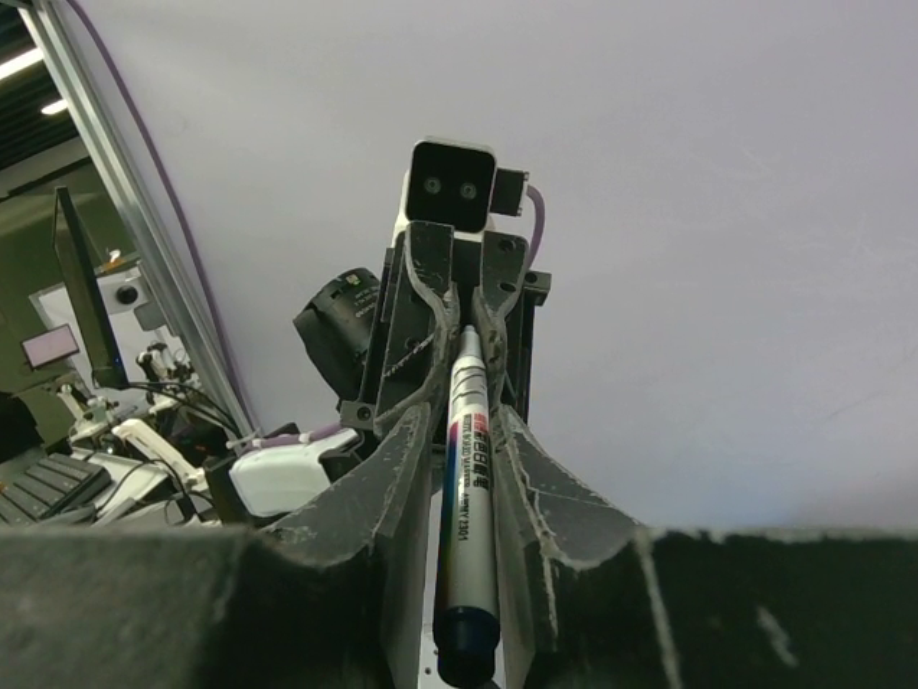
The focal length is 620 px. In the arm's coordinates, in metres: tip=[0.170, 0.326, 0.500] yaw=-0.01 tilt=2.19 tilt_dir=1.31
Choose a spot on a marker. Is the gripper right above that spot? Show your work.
Marker: pixel (467, 596)
Spot straight below the gripper: (460, 415)
Error right in the picture: about -0.001 m
Error up in the picture: about -0.058 m
Picture right, in the arm's axes = (cos(yaw), sin(yaw)) = (cos(-0.01), sin(-0.01)) = (1.000, -0.010)
Picture up, in the arm's axes = (-sin(yaw), cos(yaw)) = (0.010, 1.000)
Move = error right * picture right + error up * picture up = -0.001 * (1.000, -0.010) + (-0.058) * (0.010, 1.000) = (-0.002, -0.058) m
Goal = tip + move = (0.170, 0.326) + (-0.002, -0.058) = (0.168, 0.268) m
Length of the move = sqrt((-0.002)^2 + (-0.058)^2) = 0.058 m
Lined up (within 0.02 m)? 0.058 >= 0.02, so no
